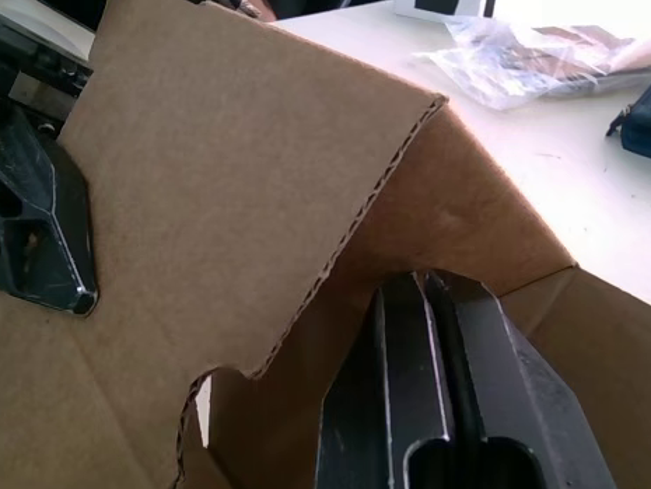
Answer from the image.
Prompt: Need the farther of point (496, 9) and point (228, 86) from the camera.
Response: point (496, 9)

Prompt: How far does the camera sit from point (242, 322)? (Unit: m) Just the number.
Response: 0.069

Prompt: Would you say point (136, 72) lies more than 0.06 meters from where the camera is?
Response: yes

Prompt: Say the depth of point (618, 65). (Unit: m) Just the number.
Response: 0.512

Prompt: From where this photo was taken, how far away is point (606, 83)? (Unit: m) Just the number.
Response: 0.519

